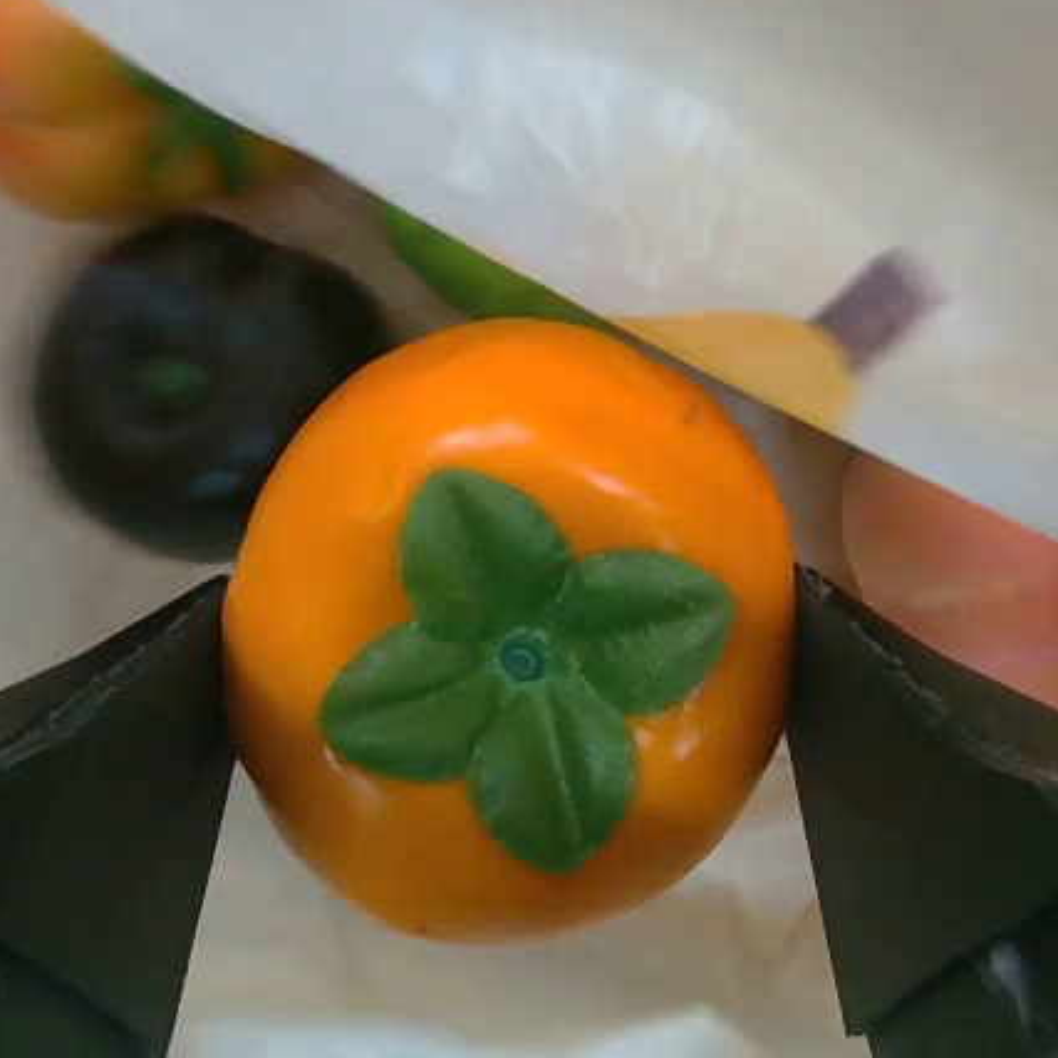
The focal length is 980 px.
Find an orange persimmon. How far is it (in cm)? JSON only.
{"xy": [509, 605], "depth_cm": 11.3}
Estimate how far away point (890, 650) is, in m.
0.108
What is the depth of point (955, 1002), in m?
0.085
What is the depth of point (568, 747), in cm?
11.1
